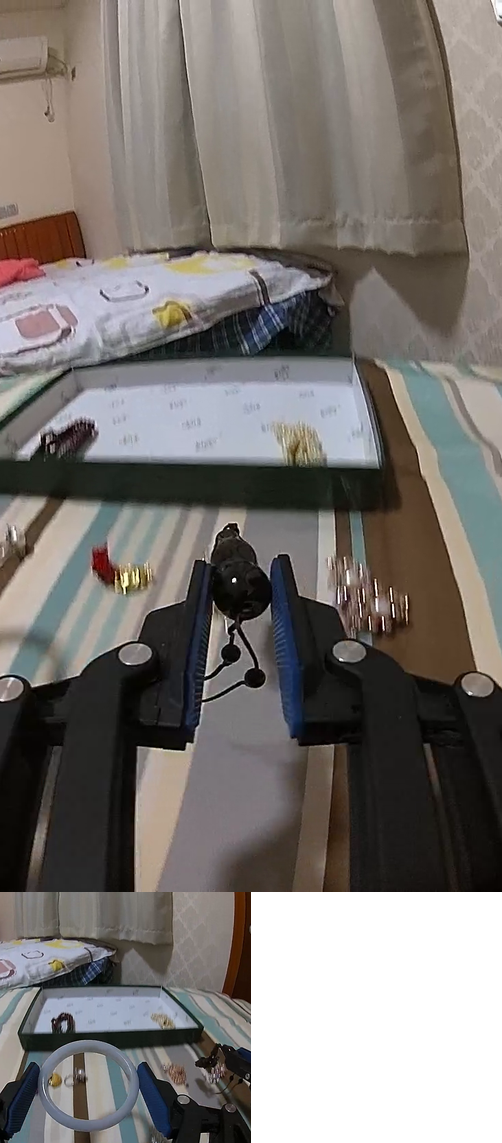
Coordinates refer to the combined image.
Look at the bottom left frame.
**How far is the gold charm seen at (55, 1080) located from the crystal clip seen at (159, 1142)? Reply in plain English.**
The gold charm seen at (55, 1080) and the crystal clip seen at (159, 1142) sit about 15.2 cm from each other.

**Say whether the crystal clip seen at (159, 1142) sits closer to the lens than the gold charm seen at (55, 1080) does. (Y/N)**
Y.

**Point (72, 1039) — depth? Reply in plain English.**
Point (72, 1039) is at a depth of 25.5 cm.

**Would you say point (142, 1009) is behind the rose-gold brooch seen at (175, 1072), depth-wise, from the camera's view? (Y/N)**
Y.

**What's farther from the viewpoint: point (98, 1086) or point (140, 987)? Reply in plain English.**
Between point (140, 987) and point (98, 1086), the one that lies farther from the camera is point (140, 987).

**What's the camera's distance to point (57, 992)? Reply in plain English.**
Point (57, 992) appears at a camera distance of 41.7 cm.

